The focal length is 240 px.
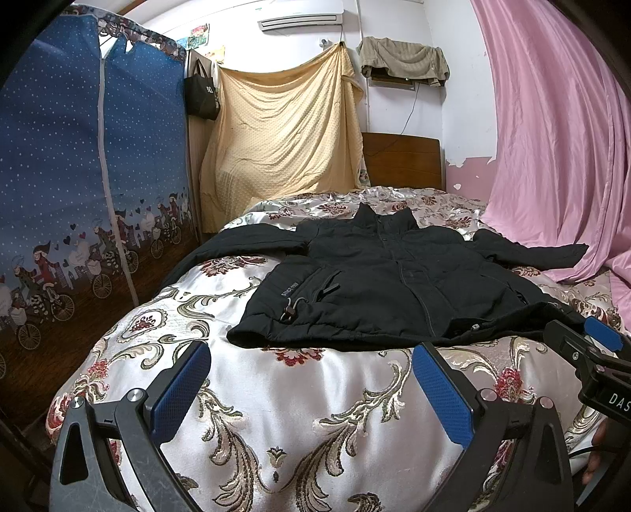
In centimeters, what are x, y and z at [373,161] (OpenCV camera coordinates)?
(51.0, -95.1, 183.5)

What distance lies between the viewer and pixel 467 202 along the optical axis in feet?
4.08

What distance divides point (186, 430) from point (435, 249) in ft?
2.10

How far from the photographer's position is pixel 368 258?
544 mm

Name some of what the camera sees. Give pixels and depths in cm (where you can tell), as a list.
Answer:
- yellow sheet (284,130): 153.3 cm
- black zip jacket (378,275)
- blue fabric wardrobe (79,177)
- pink curtain (552,138)
- silver floral quilt (299,398): 15.5 cm
- wooden headboard (402,157): 180.6 cm

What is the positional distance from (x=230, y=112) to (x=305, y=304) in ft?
6.02

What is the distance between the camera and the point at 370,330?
24.5 centimetres

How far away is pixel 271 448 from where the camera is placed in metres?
0.12

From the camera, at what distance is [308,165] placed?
152.4 centimetres

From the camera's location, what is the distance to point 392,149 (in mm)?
1793

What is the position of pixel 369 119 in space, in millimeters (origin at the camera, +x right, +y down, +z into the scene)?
(498, -1366, 1769)

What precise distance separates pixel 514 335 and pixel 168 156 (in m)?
1.44

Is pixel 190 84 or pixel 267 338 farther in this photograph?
pixel 190 84

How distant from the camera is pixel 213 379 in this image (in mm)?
169

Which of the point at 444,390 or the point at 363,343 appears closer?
the point at 444,390

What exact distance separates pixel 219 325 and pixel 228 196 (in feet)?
4.58

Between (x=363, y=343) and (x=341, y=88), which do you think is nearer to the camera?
(x=363, y=343)

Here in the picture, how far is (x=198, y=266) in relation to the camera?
490 millimetres
